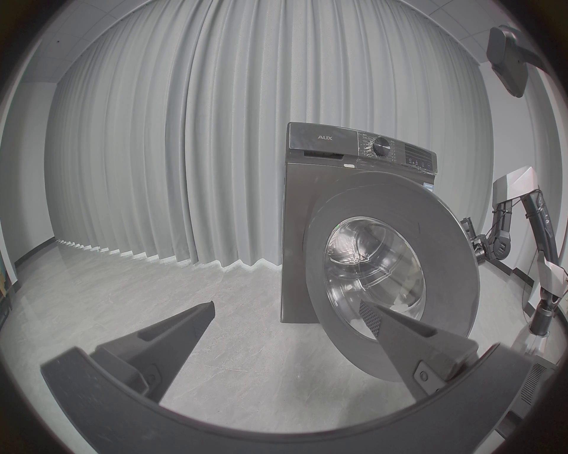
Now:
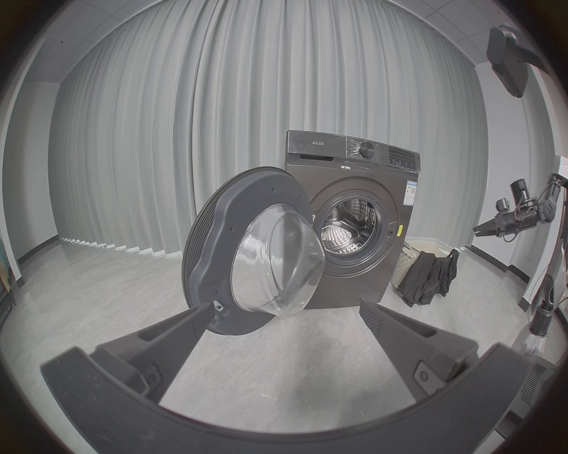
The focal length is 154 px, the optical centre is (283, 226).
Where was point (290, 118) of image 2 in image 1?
[291, 113]
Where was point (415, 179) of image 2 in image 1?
[432, 181]
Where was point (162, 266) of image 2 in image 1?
[156, 273]
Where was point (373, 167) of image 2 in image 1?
[387, 167]
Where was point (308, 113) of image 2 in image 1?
[311, 108]
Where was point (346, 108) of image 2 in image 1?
[351, 103]
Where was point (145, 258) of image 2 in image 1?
[139, 263]
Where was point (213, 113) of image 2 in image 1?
[207, 109]
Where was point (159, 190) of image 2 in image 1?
[151, 192]
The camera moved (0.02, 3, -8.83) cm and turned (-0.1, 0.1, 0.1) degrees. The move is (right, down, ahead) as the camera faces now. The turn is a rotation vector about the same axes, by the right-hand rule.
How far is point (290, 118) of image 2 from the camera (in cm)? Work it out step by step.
Match in image 1: (291, 113)
Lens distortion: too large to triangulate
Estimated depth ≈ 93.7 cm
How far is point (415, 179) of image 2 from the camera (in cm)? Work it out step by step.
Match in image 1: (432, 181)
Lens distortion: too large to triangulate
Estimated depth ≈ 53.5 cm
